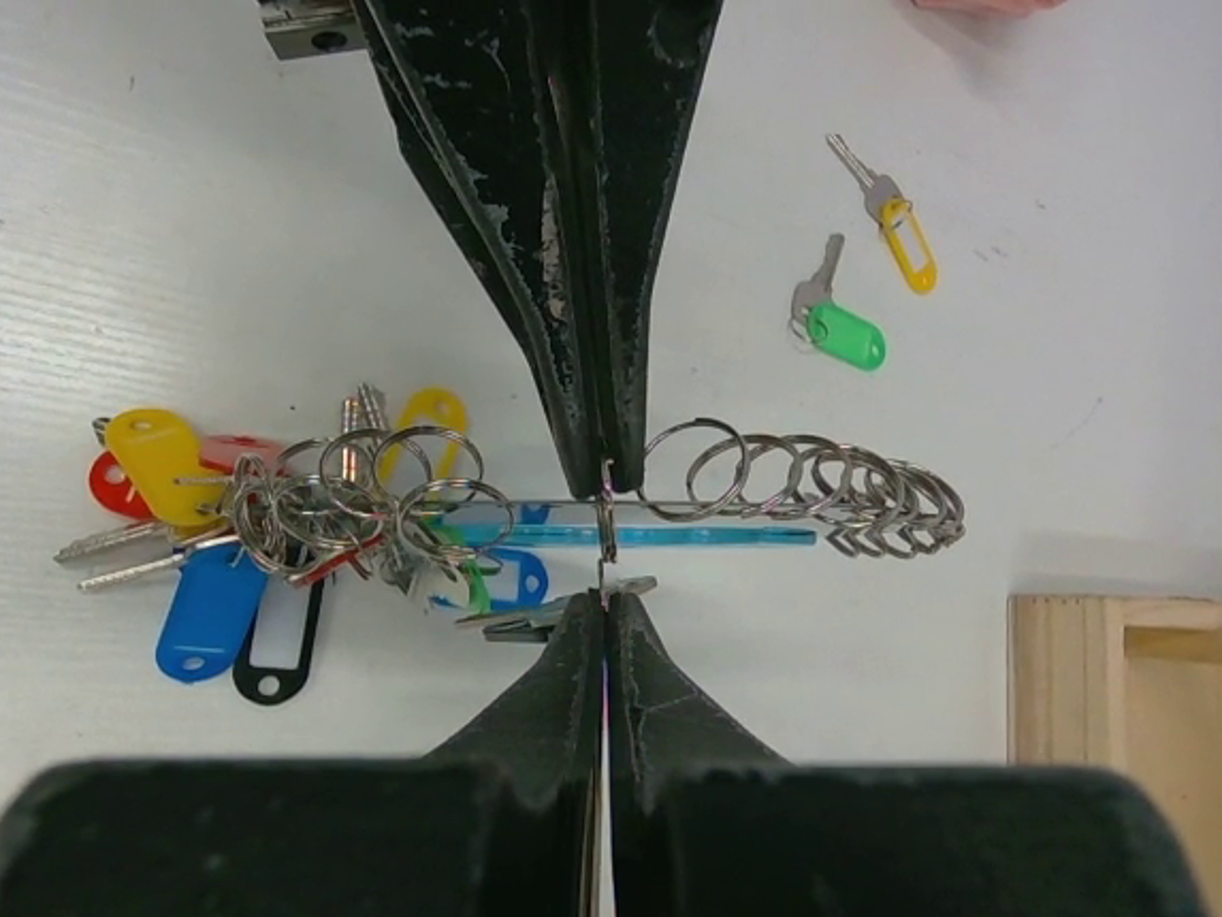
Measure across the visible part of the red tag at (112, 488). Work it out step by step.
Actual span ≈ 1.8 cm
Endpoints: (94, 462), (132, 517)
Span in the image = sqrt((132 - 94)^2 + (517 - 462)^2) = 67 px
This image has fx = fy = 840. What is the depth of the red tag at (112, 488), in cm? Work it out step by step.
Distance from the camera = focal length * actual span / span in the image = 840 * 1.8 / 67 = 22.6 cm
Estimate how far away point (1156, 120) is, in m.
0.530
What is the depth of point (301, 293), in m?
0.266
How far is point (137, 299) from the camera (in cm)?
24.4
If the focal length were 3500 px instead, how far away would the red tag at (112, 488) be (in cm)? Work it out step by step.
Distance from the camera = focal length * actual span / span in the image = 3500 * 1.8 / 67 = 94.0 cm
